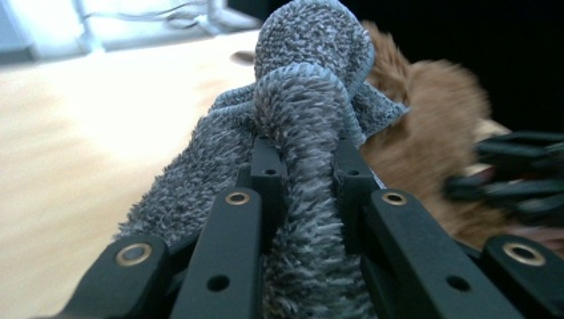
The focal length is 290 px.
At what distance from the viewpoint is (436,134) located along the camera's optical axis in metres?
0.22

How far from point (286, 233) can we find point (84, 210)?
8.95 inches

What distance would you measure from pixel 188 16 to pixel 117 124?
6.732 feet

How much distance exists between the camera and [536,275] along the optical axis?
0.177 feet

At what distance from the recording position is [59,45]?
1.51 m

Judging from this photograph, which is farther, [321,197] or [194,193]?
[194,193]

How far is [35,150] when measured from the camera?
273 millimetres

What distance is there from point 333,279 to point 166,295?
0.04 metres

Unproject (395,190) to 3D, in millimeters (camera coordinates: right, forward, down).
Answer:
(32, 80, 9)

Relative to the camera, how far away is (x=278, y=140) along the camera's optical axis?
101mm

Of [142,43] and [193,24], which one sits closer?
[142,43]

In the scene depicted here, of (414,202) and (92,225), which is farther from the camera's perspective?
(92,225)

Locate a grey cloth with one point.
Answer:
[302,133]

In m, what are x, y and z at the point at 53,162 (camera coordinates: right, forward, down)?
(-0.213, 0.267, 0.003)

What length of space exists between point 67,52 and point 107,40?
22.3cm

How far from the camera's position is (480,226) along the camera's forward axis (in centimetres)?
22.0

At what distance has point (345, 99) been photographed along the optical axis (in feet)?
0.35

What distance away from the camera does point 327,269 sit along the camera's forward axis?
8.0 cm
